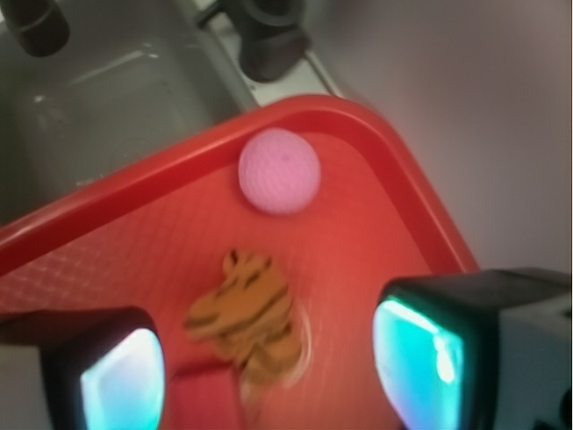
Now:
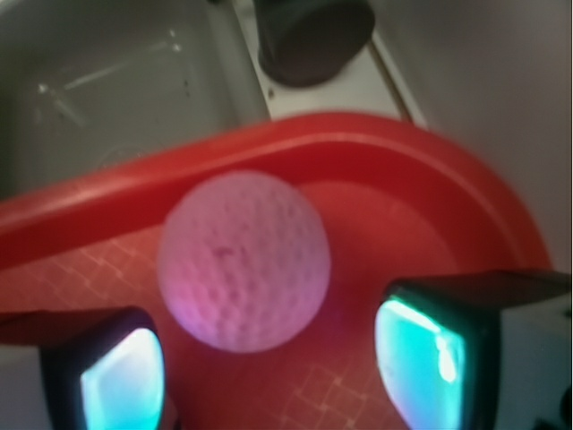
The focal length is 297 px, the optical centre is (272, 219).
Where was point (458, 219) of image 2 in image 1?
[368, 144]
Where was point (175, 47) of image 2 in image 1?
[153, 55]
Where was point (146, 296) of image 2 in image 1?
[212, 215]
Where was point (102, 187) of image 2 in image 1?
[177, 153]
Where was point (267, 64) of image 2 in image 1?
[249, 70]
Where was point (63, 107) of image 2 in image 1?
[61, 112]
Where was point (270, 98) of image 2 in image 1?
[253, 90]
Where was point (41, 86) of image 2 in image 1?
[38, 97]
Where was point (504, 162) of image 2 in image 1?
[387, 113]
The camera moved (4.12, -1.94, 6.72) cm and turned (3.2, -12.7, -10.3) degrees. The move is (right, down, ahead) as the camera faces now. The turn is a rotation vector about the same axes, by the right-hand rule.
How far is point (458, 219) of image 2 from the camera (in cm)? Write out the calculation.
Same point in image 1: (368, 144)
Lens distortion: too large to triangulate
Depth by eye ~ 8.0 cm
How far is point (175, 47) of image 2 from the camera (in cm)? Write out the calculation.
Same point in image 1: (153, 55)
Lens distortion: too large to triangulate
Depth by eye ~ 18.2 cm
